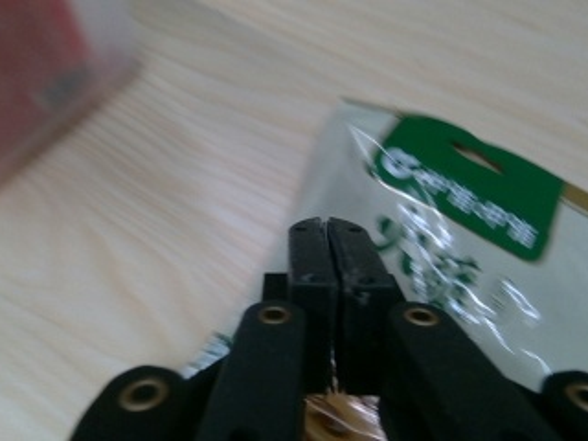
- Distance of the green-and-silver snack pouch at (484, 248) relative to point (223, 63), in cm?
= 15.6
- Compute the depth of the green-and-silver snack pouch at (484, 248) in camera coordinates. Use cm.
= 13.9
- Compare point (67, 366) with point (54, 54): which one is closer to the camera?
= point (67, 366)
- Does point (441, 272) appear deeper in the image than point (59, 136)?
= No.
